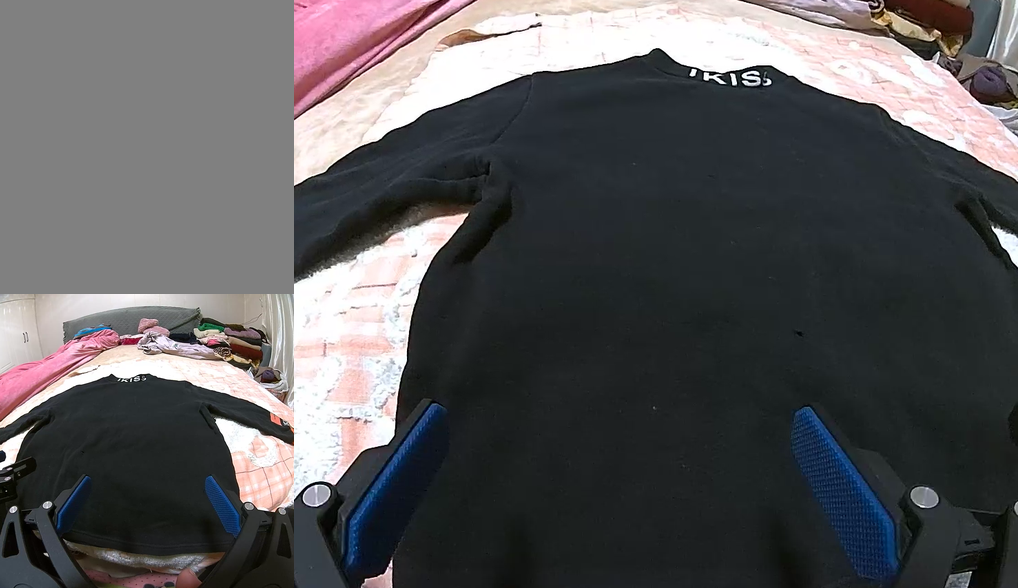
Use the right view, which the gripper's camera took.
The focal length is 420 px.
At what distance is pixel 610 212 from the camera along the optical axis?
246 millimetres

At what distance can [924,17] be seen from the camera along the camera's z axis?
129.7 centimetres

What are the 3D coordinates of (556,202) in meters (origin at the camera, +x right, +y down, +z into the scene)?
(-0.060, -0.055, 0.247)

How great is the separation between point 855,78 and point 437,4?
2.548 feet

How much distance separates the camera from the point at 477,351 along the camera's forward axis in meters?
0.173

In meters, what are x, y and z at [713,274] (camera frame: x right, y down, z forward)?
(0.030, -0.010, 0.218)

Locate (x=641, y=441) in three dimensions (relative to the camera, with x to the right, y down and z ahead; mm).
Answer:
(-5, 59, 162)

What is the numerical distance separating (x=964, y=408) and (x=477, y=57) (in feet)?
1.976

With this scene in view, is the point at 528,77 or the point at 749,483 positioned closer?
the point at 749,483

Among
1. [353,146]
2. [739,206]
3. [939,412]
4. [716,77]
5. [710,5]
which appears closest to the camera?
[939,412]

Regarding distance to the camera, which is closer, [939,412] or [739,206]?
[939,412]

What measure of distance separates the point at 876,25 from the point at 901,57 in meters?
0.187

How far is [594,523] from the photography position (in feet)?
0.468

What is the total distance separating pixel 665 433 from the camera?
0.543ft

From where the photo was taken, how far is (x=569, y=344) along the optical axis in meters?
0.183

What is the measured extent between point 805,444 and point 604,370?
0.096 m

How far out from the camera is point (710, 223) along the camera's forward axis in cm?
24.8

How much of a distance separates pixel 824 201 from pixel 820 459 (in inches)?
8.83

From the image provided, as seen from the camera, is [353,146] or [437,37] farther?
[437,37]

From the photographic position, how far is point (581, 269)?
211mm

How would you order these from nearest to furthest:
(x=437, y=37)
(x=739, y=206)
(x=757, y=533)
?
1. (x=757, y=533)
2. (x=739, y=206)
3. (x=437, y=37)

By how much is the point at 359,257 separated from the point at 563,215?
134mm

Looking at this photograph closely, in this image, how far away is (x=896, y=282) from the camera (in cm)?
23.3
